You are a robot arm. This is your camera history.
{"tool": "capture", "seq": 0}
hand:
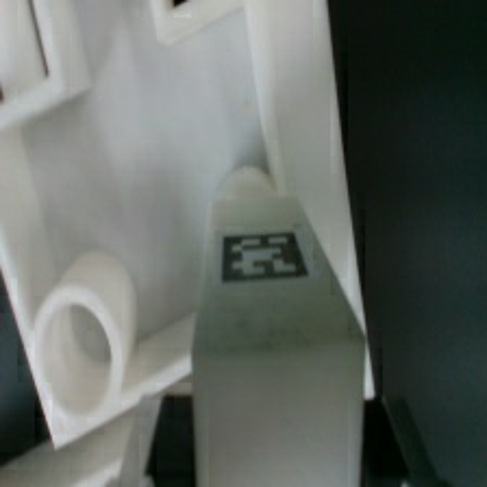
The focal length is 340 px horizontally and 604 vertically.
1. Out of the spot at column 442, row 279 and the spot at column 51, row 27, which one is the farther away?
the spot at column 442, row 279
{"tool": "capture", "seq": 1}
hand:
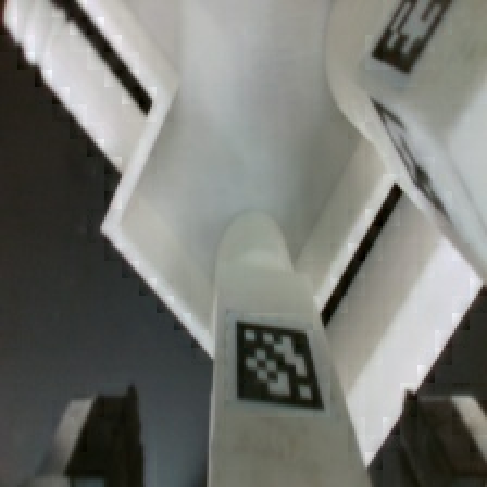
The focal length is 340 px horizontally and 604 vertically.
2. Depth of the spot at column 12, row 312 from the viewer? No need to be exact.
6 in
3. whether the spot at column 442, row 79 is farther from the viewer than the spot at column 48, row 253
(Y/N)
N
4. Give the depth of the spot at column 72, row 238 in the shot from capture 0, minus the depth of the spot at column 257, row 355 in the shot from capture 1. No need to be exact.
2 in
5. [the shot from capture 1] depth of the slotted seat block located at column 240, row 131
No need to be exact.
5 in
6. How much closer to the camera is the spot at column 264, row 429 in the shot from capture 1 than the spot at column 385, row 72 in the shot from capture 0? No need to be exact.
3 in
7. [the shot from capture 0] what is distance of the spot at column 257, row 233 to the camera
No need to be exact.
3 in
